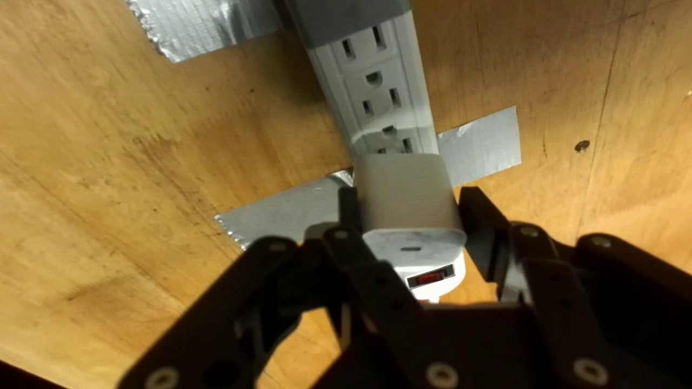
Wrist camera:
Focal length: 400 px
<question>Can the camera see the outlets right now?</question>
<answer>yes</answer>
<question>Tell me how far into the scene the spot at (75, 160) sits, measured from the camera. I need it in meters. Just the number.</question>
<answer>0.206</answer>
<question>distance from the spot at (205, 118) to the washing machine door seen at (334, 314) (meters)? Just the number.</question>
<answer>not found</answer>
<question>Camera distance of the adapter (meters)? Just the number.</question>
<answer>0.168</answer>
